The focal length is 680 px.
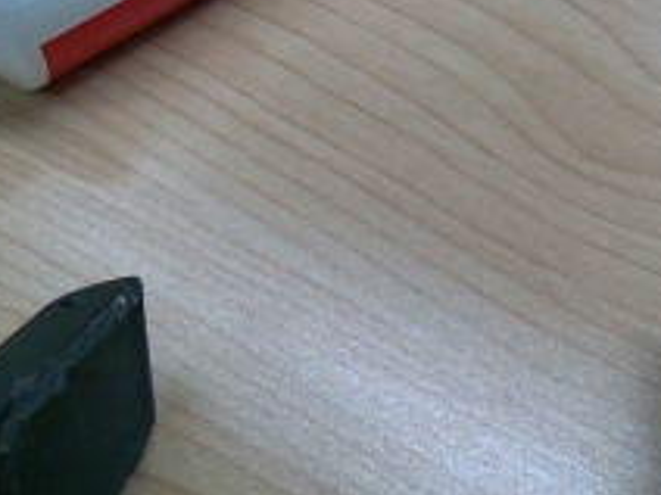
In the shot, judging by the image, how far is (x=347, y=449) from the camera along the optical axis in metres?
0.100

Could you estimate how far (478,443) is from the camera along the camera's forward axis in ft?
0.323

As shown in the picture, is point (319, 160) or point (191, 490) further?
point (319, 160)

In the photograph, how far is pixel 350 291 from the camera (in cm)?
11.3

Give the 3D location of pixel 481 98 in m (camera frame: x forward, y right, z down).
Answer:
(0.131, 0.030, -0.029)

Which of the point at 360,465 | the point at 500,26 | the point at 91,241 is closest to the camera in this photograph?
the point at 360,465

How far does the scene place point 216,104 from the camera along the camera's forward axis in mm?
135

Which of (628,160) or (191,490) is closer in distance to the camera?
(191,490)

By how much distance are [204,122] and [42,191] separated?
0.032 meters

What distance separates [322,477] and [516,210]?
0.185 feet

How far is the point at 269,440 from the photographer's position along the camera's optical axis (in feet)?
0.332

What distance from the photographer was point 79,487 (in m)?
0.071

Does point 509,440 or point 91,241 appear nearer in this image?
point 509,440

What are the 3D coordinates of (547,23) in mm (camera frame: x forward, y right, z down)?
(141, 45, -47)

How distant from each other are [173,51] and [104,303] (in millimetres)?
76

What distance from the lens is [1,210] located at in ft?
0.410

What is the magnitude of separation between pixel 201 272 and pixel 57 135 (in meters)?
0.043

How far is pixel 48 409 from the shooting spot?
65 mm

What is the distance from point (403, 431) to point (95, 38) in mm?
89

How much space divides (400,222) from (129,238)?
0.155 ft

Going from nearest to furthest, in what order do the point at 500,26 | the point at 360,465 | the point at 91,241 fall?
the point at 360,465
the point at 91,241
the point at 500,26

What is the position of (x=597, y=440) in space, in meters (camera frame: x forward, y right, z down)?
(0.098, 0.040, 0.029)

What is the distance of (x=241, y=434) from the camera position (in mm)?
102
